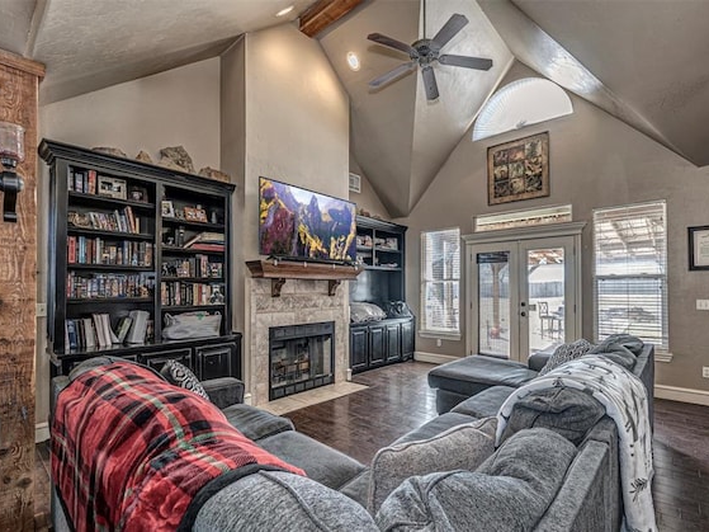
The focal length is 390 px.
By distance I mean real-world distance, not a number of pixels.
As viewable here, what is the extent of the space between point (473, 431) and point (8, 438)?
2.31 metres

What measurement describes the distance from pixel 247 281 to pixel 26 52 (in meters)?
2.61

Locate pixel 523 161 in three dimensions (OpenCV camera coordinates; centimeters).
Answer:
(251, -155, 575)

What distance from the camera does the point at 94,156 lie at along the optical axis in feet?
10.9

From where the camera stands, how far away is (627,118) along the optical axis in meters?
4.68

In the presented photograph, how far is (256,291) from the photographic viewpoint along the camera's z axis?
14.6 feet

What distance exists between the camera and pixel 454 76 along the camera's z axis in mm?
5374

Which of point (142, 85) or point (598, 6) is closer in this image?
point (598, 6)

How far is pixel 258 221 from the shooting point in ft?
14.5

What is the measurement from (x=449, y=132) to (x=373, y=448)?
4.89 metres

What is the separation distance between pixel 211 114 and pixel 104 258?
2141mm

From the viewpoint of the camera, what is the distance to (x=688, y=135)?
4055 mm

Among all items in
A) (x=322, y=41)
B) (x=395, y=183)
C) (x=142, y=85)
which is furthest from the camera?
(x=395, y=183)

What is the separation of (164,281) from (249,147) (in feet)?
5.64

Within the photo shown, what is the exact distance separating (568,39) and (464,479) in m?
4.25

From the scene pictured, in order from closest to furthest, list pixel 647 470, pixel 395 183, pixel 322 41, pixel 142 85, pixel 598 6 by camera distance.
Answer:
1. pixel 647 470
2. pixel 598 6
3. pixel 142 85
4. pixel 322 41
5. pixel 395 183

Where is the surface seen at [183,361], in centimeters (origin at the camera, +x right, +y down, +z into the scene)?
(-163, 91, 374)

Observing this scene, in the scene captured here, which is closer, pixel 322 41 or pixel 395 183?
pixel 322 41

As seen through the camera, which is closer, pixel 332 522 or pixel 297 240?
pixel 332 522

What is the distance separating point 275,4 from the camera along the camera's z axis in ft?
13.0

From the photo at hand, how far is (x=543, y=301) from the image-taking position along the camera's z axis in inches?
217

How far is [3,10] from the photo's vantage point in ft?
7.30

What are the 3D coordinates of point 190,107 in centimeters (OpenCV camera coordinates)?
(-186, -180, 444)
